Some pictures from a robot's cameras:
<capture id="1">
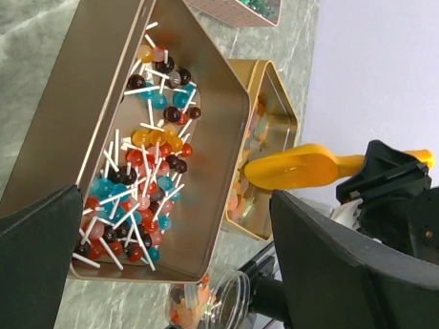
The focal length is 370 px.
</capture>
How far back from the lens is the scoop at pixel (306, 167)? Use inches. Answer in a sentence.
The scoop at pixel (306, 167) sits 19.5 inches from the camera.

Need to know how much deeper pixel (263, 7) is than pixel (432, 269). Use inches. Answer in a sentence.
The difference in camera distance, pixel (263, 7) minus pixel (432, 269), is 14.1 inches.

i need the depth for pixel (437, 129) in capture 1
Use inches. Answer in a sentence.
The depth of pixel (437, 129) in capture 1 is 30.3 inches.

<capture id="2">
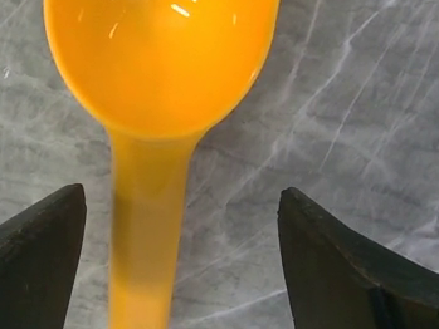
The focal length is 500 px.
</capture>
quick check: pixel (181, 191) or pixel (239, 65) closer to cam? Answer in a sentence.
In this photo, of pixel (181, 191) and pixel (239, 65), the one closer to the camera is pixel (239, 65).

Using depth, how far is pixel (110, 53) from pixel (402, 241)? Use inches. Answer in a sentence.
Taking depth into account, pixel (110, 53) and pixel (402, 241) are 5.7 inches apart.

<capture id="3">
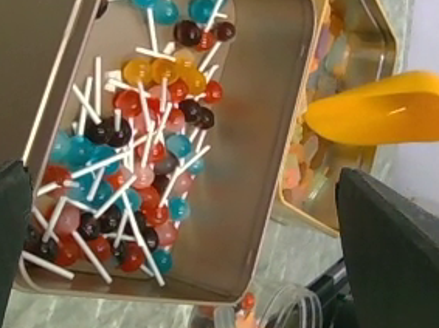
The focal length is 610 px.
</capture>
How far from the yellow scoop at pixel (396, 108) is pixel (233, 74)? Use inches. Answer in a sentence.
The distance separating pixel (233, 74) and the yellow scoop at pixel (396, 108) is roughly 6.1 inches.

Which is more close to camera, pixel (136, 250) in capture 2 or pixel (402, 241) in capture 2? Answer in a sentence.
Of pixel (402, 241) in capture 2 and pixel (136, 250) in capture 2, the one nearer the lens is pixel (136, 250) in capture 2.

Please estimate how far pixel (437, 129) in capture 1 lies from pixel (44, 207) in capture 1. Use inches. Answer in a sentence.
distance from pixel (437, 129) in capture 1 to pixel (44, 207) in capture 1 is roughly 32.4 inches

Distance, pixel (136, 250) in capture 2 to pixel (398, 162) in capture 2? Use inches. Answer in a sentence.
Between pixel (136, 250) in capture 2 and pixel (398, 162) in capture 2, the distance is 4.1 inches.

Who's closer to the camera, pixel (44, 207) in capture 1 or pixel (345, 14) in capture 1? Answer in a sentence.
In the depth comparison of pixel (44, 207) in capture 1 and pixel (345, 14) in capture 1, the closer one is pixel (44, 207) in capture 1.

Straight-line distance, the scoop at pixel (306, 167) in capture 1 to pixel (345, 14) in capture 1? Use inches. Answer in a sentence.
The distance of the scoop at pixel (306, 167) in capture 1 from pixel (345, 14) in capture 1 is about 19.1 inches.

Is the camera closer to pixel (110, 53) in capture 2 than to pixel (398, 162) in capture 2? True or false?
True

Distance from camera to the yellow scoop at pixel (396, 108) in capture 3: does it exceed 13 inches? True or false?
True

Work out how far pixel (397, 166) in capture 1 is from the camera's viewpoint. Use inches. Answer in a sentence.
Pixel (397, 166) in capture 1 is at a depth of 17.2 inches.

